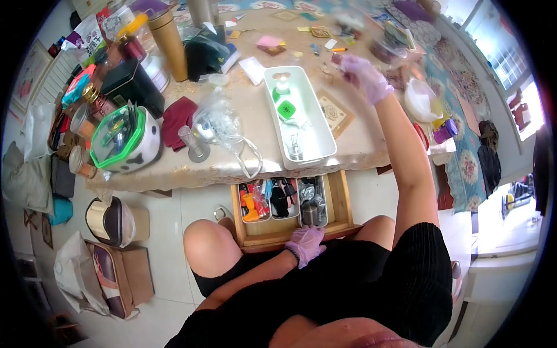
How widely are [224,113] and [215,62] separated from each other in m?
0.187

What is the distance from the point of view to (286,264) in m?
0.363

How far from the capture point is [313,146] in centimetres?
37.3

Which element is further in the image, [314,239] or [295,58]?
[295,58]

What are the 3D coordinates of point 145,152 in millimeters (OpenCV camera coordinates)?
(-272, -35, 299)

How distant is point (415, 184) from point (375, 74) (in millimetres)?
238

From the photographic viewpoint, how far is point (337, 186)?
1.966ft

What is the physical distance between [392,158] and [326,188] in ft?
1.283

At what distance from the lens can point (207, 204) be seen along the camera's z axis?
32.56 inches

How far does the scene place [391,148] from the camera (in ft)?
1.002

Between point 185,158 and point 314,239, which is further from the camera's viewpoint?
point 314,239

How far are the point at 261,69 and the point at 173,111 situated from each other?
0.267 meters

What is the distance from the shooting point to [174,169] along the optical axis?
0.362 m

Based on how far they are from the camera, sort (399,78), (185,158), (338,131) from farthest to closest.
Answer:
(399,78)
(338,131)
(185,158)

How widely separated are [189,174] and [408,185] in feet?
1.529

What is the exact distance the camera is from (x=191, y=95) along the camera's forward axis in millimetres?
417

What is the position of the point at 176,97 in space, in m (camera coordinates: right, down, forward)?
(-0.280, -0.205, 0.420)

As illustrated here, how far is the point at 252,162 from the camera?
0.380 meters

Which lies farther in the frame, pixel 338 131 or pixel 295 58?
pixel 295 58

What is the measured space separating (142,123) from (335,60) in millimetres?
436

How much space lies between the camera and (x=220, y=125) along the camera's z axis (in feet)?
1.142

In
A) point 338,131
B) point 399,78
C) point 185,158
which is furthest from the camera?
point 399,78

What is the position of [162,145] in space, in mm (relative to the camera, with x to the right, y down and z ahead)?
(-270, -56, 362)
